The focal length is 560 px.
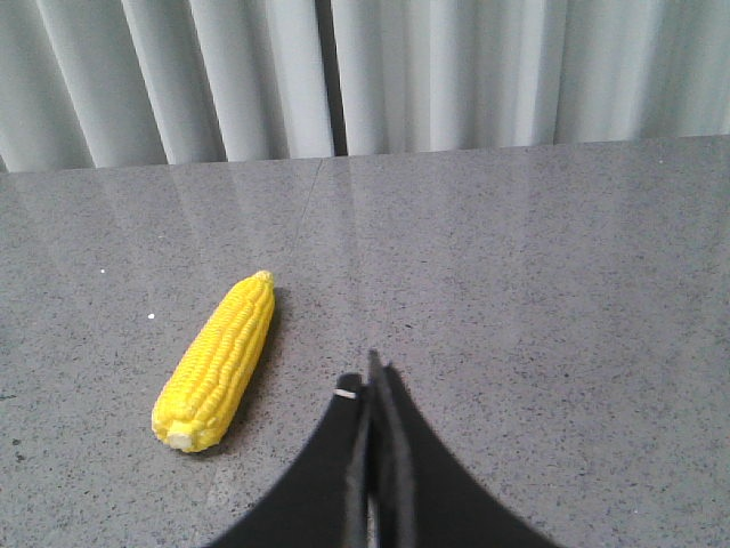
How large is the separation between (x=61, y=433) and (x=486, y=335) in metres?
0.321

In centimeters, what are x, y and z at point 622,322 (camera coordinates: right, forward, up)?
(20.6, 44.8, -4.9)

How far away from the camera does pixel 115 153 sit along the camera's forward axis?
0.807m

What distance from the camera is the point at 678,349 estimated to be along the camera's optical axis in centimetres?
41.8

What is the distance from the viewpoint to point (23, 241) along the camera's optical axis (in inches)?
25.42

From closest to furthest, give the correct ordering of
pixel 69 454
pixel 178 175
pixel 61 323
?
pixel 69 454, pixel 61 323, pixel 178 175

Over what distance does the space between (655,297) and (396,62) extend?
428 mm

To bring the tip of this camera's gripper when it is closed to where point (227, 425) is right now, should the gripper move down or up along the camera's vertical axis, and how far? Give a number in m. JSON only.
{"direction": "down", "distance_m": 0.077}

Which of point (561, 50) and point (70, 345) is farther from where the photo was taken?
point (561, 50)

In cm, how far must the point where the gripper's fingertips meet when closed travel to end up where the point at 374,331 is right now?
34.8

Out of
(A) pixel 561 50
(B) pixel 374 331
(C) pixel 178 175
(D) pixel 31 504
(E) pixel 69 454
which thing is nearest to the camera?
(D) pixel 31 504

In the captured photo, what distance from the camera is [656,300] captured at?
46.5 centimetres

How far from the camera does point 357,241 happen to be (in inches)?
22.98

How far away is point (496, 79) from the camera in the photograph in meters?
0.720

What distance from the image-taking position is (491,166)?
2.319ft

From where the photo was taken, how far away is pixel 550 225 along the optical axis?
576 millimetres

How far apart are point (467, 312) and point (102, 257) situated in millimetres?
389

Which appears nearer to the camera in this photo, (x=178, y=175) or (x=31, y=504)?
(x=31, y=504)

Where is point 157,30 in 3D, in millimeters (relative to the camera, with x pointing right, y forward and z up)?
(-254, 708, 288)

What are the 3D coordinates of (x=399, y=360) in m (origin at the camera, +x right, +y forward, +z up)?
(0.030, 0.433, -0.077)

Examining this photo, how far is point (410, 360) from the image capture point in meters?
0.432

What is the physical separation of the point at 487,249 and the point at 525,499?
0.880 feet

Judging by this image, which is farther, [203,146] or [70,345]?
[203,146]

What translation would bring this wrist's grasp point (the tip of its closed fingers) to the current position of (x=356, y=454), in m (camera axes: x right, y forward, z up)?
(-0.004, -0.035, 0.004)

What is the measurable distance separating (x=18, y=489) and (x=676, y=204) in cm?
62.7

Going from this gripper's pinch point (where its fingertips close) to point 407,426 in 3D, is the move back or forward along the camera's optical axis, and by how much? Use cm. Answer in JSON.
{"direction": "back", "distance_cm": 2.7}

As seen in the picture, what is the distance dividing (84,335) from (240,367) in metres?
0.182
